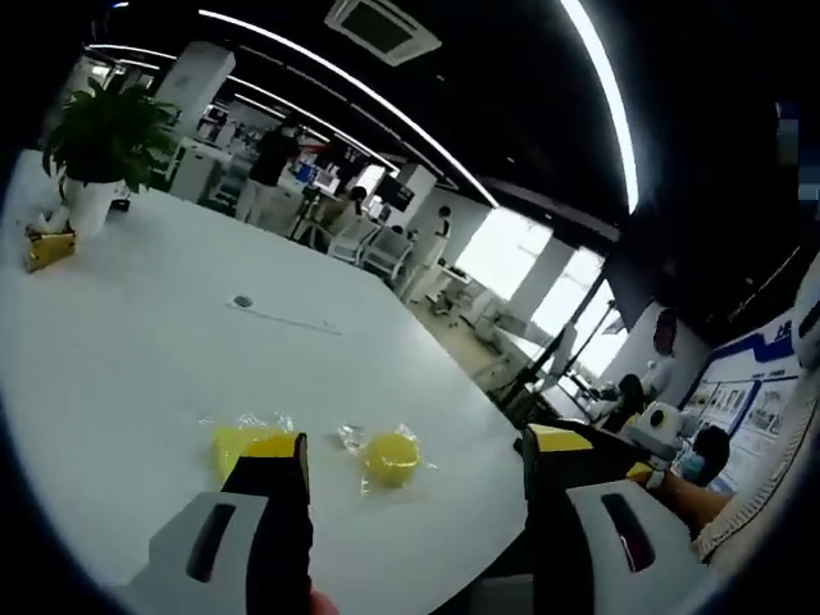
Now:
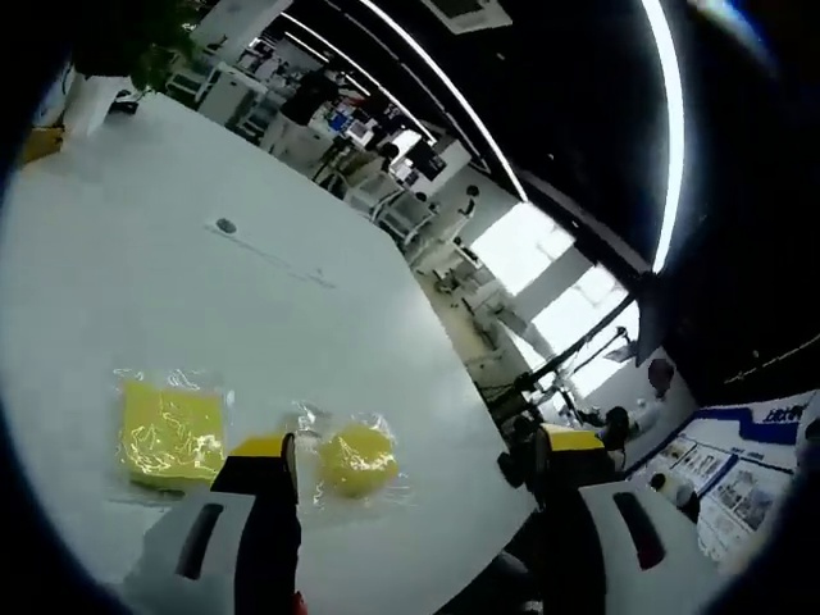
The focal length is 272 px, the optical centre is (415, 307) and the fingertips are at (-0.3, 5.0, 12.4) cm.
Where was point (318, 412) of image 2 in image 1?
[354, 427]
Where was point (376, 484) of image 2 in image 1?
[409, 476]
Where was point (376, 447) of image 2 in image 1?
[403, 447]
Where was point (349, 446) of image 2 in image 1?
[381, 449]
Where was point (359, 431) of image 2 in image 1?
[386, 436]
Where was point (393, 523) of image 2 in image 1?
[430, 504]
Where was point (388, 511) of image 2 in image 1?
[425, 495]
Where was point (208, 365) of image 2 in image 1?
[266, 406]
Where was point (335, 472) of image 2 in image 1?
[374, 470]
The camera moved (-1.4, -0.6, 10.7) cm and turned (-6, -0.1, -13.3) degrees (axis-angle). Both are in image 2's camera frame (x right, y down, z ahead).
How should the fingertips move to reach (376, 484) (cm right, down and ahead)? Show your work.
Match in image 1: (409, 476)
Lens distortion: too large to triangulate
Depth ≈ 23.9 cm
Right of the camera ≈ -4.2 cm
Down from the camera ≈ 18.6 cm
From the fingertips = (right, down, depth) - fingertips = (-4.2, 18.6, 23.9) - (-0.3, 5.0, 12.4) = (-3.9, 13.6, 11.5) cm
Would the fingertips close on that exact spot? no
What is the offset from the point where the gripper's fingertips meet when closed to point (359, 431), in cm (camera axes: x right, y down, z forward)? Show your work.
Match in image 1: (386, 436)
Lens distortion: small
With the camera's turn undone = (386, 436) rotated by (6, 0.1, 13.3) degrees = (363, 393)
Disparity in y = 393 - 431 = -38 px
Pixels from centre = 393 - 307 = 86 px
Depth = (focal length · move down - pixels from centre · move ahead) / disparity = (272 · (-0.6) - 86 · 10.7) / (-38) = (-163.2 - 920.2) / (-38) = -1083.4 / (-38) = 28.5 cm
Right of the camera ≈ -6.4 cm
Down from the camera ≈ 14.1 cm
From the fingertips = (right, down, depth) - fingertips = (-6.4, 14.1, 28.5) - (-0.3, 5.0, 12.4) = (-6.1, 9.1, 16.1) cm
Would the fingertips close on that exact spot? no
